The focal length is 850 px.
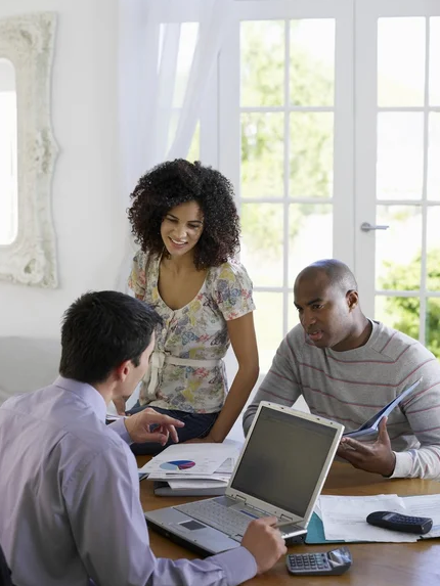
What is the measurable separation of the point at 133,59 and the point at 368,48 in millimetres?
1057

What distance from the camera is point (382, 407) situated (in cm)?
220

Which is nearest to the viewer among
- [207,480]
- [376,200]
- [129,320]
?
[129,320]

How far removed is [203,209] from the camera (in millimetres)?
2639

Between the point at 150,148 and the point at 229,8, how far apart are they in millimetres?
706

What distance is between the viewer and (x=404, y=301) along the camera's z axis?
388cm

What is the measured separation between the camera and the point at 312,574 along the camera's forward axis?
4.79 ft

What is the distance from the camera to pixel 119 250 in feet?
13.2

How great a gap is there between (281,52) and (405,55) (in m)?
0.55

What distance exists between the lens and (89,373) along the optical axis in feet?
4.97

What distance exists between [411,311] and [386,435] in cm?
206

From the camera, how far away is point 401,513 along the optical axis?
1.70 metres

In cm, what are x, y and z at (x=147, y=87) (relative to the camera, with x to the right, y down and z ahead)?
(-33, -93, 384)

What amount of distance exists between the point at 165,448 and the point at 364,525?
69 centimetres

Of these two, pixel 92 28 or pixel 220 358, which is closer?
pixel 220 358

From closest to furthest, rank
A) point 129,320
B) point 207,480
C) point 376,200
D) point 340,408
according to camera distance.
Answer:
point 129,320
point 207,480
point 340,408
point 376,200

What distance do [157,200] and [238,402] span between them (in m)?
0.67

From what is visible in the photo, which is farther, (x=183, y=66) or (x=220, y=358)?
(x=183, y=66)

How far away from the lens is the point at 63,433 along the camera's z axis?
1.41 m

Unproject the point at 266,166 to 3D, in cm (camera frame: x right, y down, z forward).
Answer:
(21, -59, 393)

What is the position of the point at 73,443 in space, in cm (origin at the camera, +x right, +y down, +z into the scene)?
(-24, 25, 139)

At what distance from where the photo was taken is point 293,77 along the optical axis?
385cm
